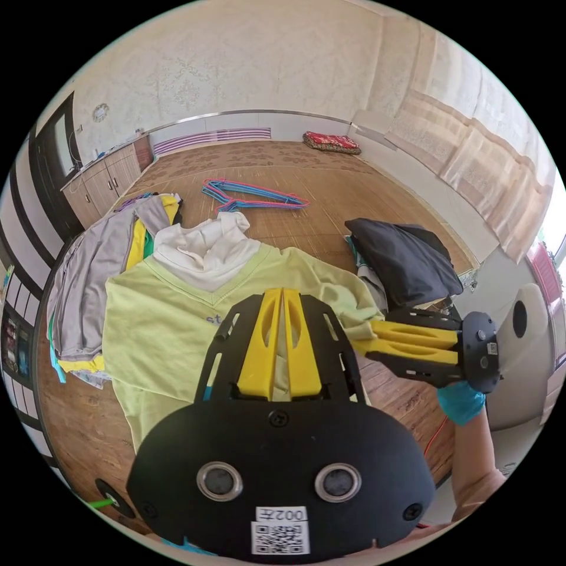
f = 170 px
The distance between the lens and point (x=395, y=249) is 43.1 cm.
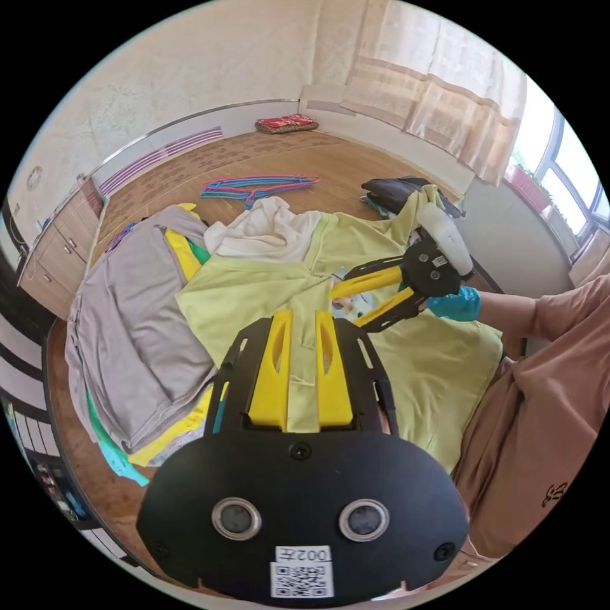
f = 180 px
The distance between the lens and point (x=271, y=411) is 6.3 cm.
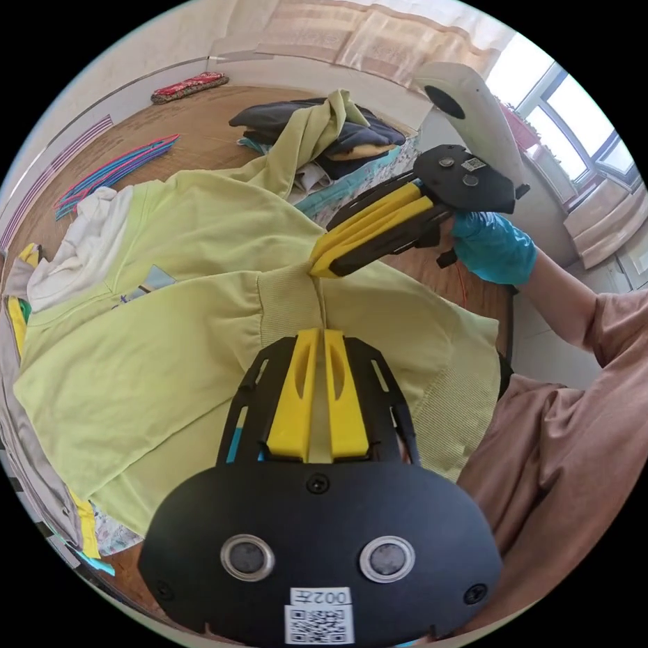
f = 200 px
The distance between the lens and point (x=207, y=320) is 23.6 cm.
